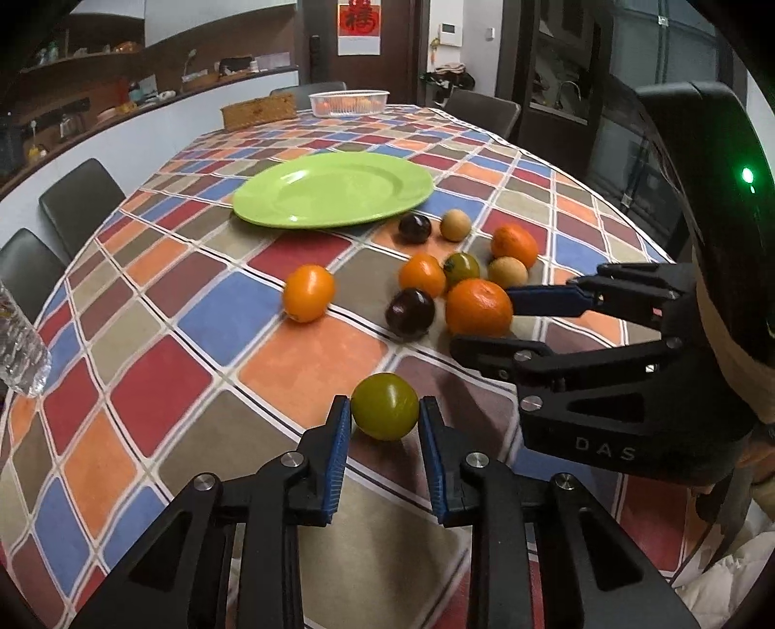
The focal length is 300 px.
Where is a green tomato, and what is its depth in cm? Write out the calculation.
Location: (383, 405)
Edges: (360, 382), (409, 431)
Size in pixels = √((409 - 360)² + (431 - 382)²) = 69 px
Real size ≈ 2.8 cm
Distance from the camera = focal length · real size / size in pixels = 300 · 2.8 / 69 = 12.2 cm
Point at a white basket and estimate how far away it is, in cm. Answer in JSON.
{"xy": [356, 101], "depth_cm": 69.5}
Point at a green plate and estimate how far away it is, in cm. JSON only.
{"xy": [327, 188], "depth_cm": 31.0}
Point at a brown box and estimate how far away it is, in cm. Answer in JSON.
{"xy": [272, 108], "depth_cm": 72.9}
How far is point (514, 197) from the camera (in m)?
0.33
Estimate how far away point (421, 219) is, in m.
0.23
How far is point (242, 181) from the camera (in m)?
0.36
